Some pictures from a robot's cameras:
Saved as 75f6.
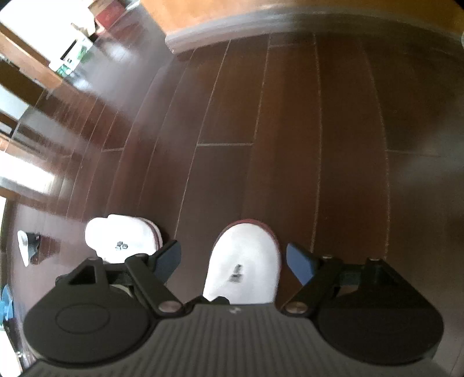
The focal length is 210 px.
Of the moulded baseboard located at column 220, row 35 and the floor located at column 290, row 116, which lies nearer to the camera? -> the floor
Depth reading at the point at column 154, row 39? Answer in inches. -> 27.0 in
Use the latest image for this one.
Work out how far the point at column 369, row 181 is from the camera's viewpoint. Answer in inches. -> 11.2 in
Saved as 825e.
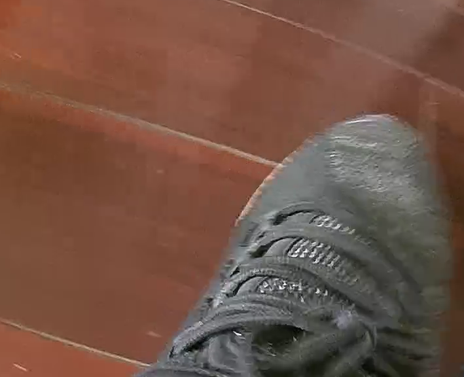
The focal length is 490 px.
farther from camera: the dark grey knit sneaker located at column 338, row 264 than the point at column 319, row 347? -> yes
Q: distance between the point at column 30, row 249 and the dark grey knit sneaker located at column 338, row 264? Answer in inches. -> 5.3 in
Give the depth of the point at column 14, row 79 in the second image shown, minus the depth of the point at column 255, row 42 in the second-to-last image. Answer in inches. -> -8.4 in
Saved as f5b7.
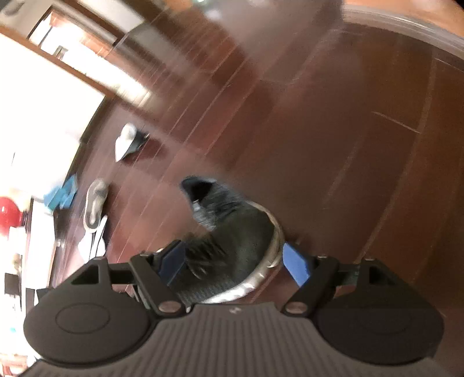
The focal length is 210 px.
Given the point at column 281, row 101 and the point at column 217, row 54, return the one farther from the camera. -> the point at column 217, row 54
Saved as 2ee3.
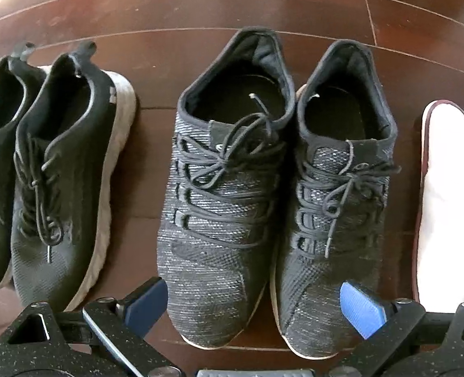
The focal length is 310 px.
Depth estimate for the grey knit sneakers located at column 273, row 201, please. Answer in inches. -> 9.0 in
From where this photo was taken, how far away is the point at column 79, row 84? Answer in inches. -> 10.6 in
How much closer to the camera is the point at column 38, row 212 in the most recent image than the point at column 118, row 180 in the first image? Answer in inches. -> 10.0 in
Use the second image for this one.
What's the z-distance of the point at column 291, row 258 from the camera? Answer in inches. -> 5.2 in
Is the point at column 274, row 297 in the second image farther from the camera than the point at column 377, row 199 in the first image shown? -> no
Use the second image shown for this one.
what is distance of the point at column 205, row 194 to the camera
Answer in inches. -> 8.9 in
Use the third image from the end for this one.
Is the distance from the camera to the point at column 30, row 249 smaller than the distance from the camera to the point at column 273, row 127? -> yes
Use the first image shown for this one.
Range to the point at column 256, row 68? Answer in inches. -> 16.8 in
